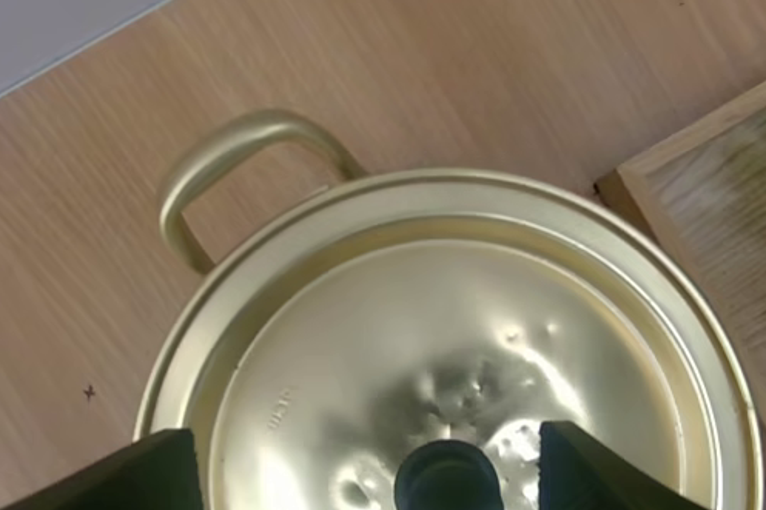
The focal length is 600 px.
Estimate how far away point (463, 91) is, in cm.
24.0
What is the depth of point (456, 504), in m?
0.135
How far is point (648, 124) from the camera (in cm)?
24.1
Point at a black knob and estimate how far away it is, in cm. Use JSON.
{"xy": [446, 492], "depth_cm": 13.6}
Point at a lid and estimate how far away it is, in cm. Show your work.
Position in the image: (449, 307)
Edge pixels: (139, 432), (755, 428)
Apparent size = √((755 - 139)² + (432 - 428)²) = 616 px
Physical size ≈ 16.8 cm
Distance = focal length × physical size / apparent size = 600 × 16.8 / 616 = 16.4 cm
